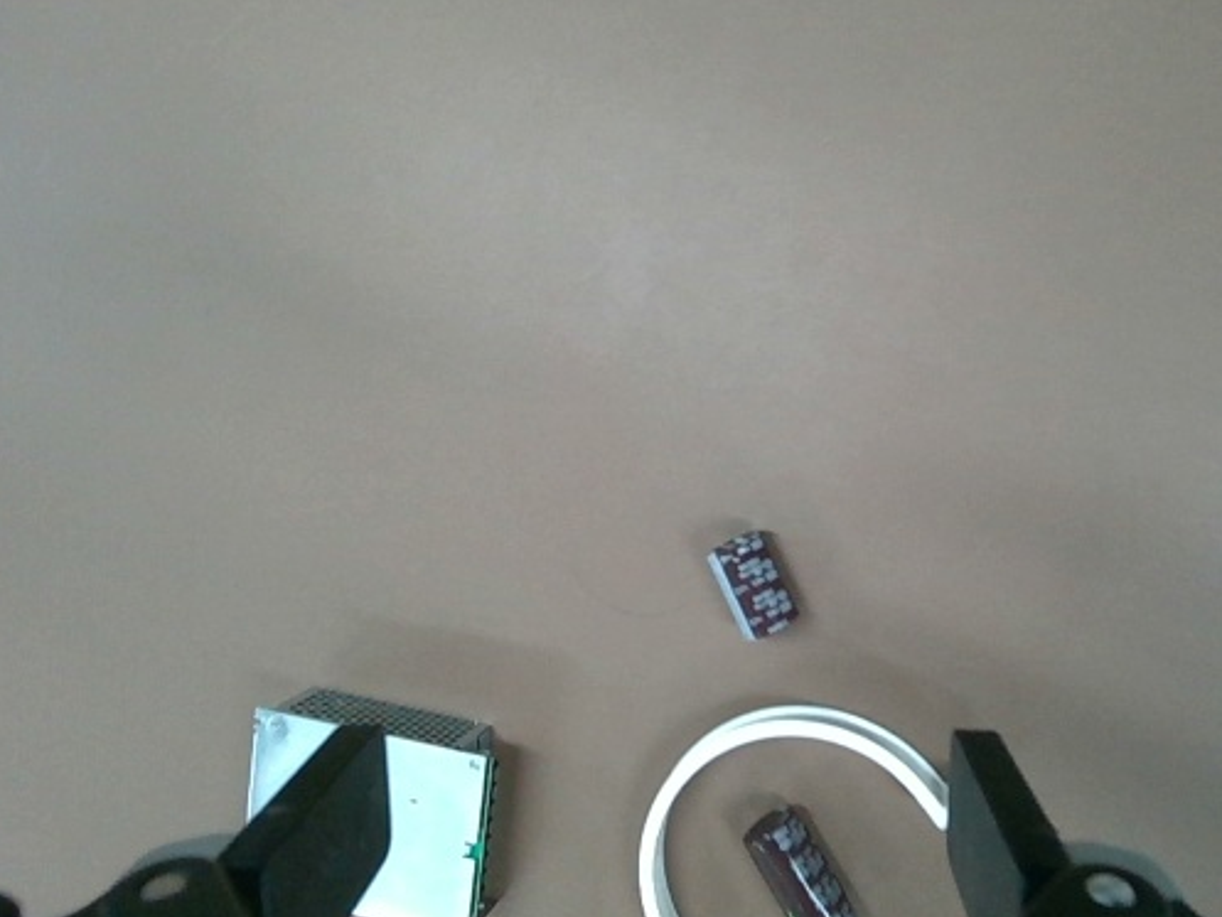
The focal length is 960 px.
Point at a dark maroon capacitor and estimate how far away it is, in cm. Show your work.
Pixel: (783, 846)
Edges: (775, 894), (829, 864)
Size in pixels = √((829 − 775)² + (894 − 864)²) = 62 px
Real size ≈ 2.9 cm
Distance = focal length × real size / size in pixels = 960 × 2.9 / 62 = 44.9 cm
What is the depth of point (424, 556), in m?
0.506
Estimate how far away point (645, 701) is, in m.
0.488
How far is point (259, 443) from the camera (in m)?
0.521
